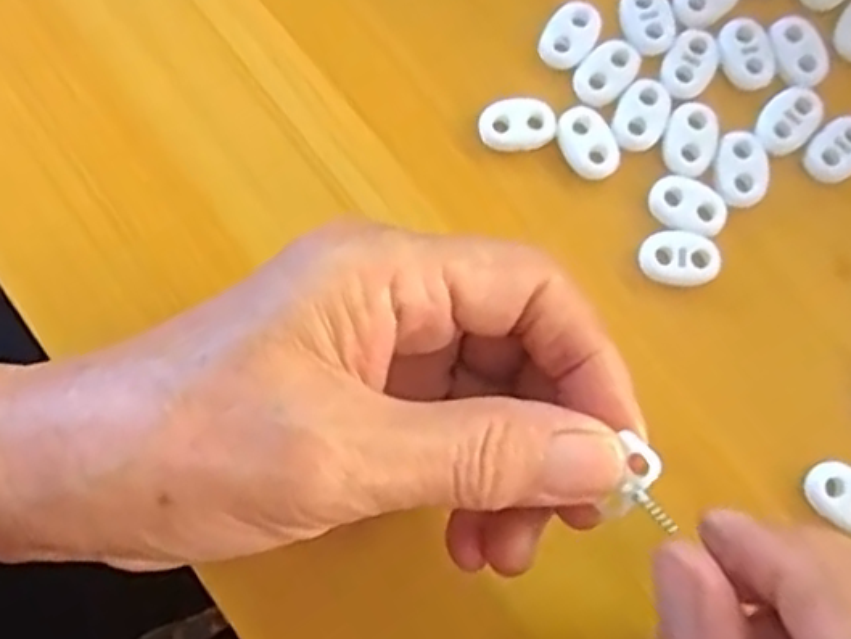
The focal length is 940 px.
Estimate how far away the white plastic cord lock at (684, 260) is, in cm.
27.2
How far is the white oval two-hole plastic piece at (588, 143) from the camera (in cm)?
27.8
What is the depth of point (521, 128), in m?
0.279
